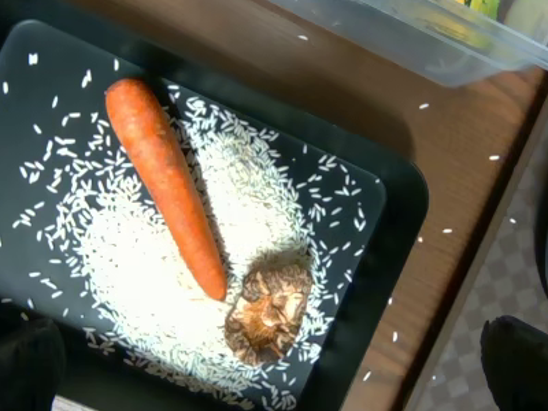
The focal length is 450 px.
camera depth of the carrot at x=139, y=121 = 24.0 centimeters
the carrot at x=139, y=121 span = 13.4 centimeters
the carrot at x=139, y=121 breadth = 2.3 centimeters
